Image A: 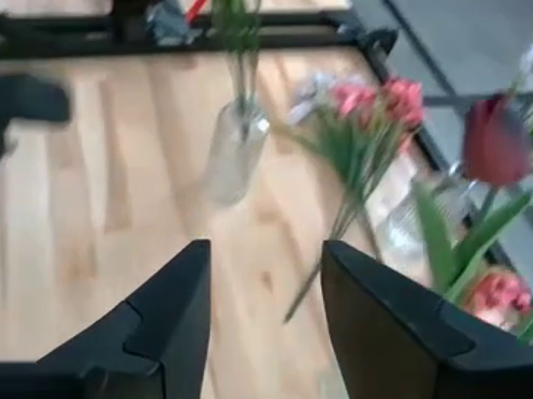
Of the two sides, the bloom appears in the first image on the right.
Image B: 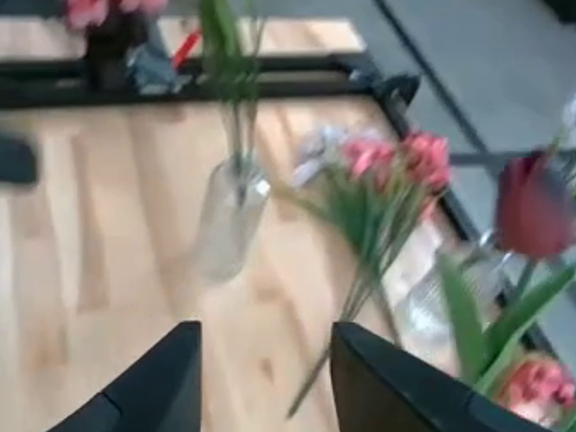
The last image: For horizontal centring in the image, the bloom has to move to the left.
